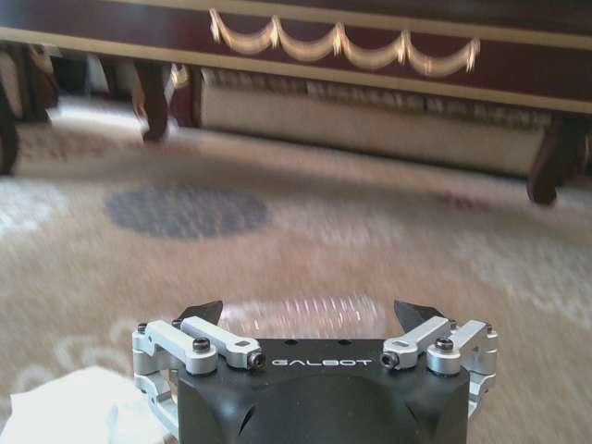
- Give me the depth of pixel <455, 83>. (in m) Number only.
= 0.626
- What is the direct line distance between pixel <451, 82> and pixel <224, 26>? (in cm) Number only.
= 41.8
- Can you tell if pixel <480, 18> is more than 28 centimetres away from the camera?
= yep
